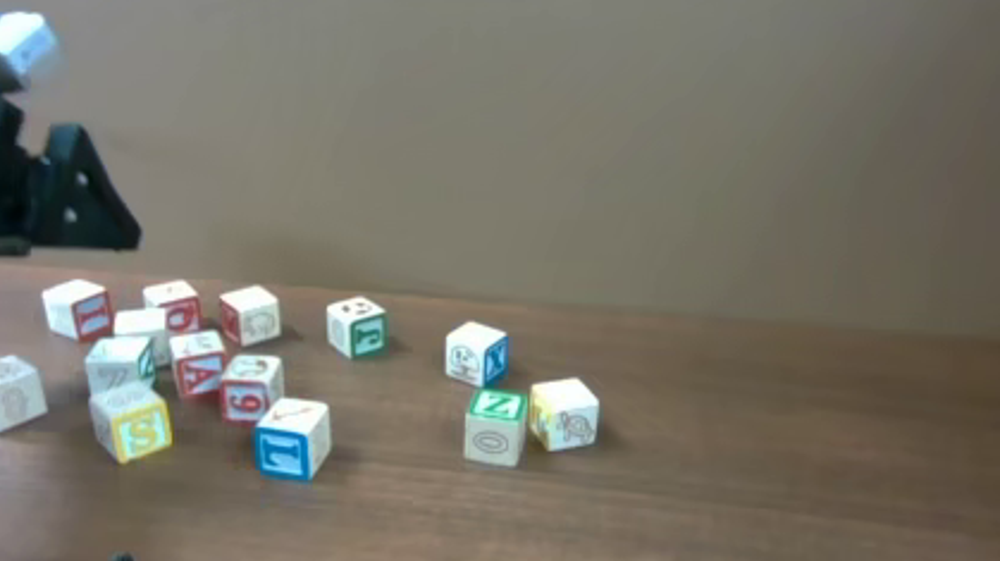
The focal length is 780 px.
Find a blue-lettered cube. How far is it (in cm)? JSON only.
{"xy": [476, 342], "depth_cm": 50.9}
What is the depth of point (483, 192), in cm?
60.8
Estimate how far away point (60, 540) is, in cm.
36.1
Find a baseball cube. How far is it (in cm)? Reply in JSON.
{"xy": [79, 311], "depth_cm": 53.5}
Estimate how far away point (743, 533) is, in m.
0.397
